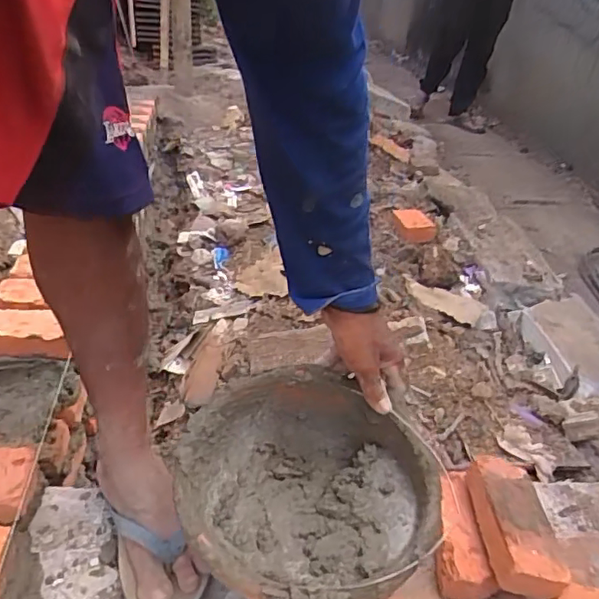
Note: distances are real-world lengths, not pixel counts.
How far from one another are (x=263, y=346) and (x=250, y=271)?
31.6cm

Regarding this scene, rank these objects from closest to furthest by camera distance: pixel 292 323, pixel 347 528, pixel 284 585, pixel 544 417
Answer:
pixel 284 585 < pixel 347 528 < pixel 544 417 < pixel 292 323

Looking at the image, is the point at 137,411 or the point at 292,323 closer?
the point at 137,411

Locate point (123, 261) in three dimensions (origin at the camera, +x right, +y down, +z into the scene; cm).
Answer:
(-19.6, -4.2, 62.6)

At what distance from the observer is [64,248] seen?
625mm

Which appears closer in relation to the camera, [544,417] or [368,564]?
[368,564]

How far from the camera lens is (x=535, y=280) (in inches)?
62.20

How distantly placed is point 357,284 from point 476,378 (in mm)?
651

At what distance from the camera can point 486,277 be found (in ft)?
5.16

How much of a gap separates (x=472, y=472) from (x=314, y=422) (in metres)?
0.24

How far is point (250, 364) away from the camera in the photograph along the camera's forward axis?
44.32 inches

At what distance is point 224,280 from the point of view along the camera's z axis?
1.40 meters

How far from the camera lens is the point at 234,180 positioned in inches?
80.95

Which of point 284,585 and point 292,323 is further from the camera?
point 292,323

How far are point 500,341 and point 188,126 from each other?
1.75 metres

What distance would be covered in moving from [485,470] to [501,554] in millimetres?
116

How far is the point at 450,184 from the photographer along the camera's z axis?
7.982 feet

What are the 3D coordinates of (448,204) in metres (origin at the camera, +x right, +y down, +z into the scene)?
(0.521, -0.331, 1.960)

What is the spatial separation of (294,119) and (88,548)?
56.0 centimetres

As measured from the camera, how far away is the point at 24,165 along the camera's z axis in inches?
20.15

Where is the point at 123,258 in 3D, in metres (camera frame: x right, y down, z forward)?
(-0.196, -0.046, 0.626)

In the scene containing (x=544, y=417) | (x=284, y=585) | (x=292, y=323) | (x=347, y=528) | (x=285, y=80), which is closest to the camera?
(x=285, y=80)

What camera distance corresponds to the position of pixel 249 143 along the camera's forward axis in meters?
2.27
